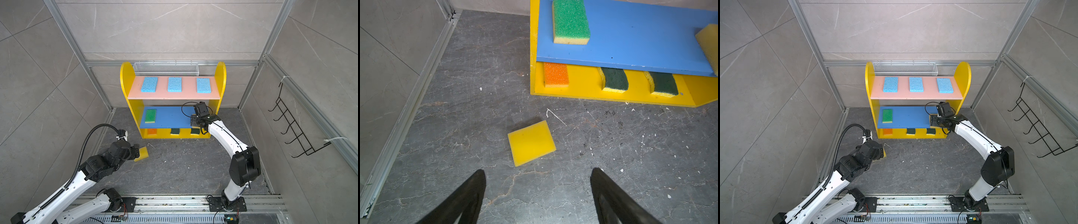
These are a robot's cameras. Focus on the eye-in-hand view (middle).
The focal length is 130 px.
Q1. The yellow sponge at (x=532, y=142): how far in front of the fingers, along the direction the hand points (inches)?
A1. 6.4 in.

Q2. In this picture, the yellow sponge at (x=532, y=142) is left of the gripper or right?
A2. Left.

